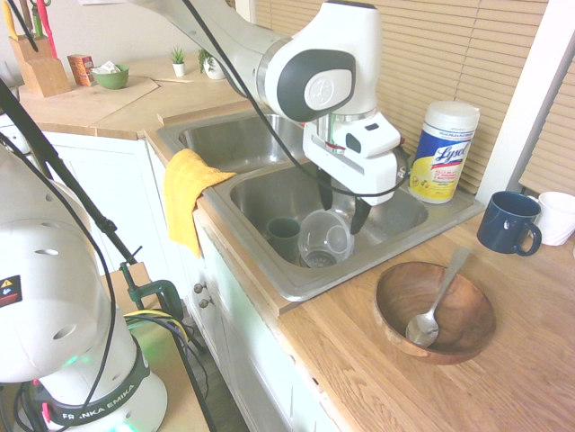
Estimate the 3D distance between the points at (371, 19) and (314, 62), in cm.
10.0
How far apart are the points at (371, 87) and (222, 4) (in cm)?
21.5
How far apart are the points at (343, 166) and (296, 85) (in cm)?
18.5
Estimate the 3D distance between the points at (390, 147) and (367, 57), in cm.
12.0
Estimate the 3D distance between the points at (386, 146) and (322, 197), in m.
0.202
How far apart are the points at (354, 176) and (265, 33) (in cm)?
23.3
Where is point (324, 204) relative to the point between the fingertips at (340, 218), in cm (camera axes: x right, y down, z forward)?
-2.8, -2.5, 1.8
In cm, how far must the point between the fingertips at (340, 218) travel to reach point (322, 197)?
5.1
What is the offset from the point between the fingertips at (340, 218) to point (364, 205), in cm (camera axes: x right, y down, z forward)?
2.5, -2.1, -8.1
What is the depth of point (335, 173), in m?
0.578
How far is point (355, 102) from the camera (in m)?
0.476
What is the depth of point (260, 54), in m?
0.432
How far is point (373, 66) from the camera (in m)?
0.454
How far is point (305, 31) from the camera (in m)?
0.417
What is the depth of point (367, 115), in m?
0.492
